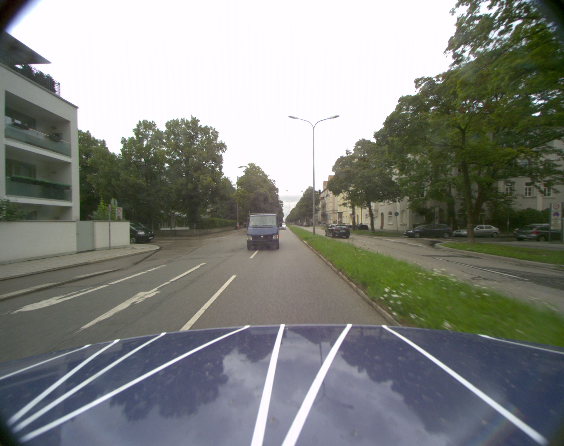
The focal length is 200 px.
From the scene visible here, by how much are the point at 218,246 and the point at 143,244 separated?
733 cm

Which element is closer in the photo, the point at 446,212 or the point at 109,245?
the point at 109,245

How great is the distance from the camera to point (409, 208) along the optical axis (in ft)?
91.8

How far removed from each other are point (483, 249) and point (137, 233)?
79.5 feet

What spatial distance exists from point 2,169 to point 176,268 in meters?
10.8

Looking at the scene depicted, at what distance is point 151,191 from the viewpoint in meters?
21.4

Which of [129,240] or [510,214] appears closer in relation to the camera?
[129,240]

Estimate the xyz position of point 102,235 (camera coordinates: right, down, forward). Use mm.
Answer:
(-10436, 622, 11434)

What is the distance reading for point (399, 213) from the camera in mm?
33496

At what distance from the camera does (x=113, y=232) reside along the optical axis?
480 inches

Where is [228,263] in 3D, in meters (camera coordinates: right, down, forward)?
(-2.29, 1.61, 8.29)

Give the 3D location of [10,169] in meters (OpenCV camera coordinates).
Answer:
(-15.69, -3.22, 11.40)

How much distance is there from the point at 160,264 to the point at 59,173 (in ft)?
36.9

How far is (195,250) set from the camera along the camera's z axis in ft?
41.9

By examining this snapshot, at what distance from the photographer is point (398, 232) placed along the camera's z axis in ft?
94.0

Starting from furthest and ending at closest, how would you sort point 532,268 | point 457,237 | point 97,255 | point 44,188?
point 457,237, point 44,188, point 97,255, point 532,268

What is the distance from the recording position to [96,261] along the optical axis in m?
9.05

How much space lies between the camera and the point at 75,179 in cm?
1321

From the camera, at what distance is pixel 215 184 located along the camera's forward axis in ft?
67.7

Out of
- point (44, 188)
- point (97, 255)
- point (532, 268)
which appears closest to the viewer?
point (532, 268)

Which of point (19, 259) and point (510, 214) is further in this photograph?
point (510, 214)

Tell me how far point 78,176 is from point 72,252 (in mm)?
6713

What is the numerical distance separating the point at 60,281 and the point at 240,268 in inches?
222
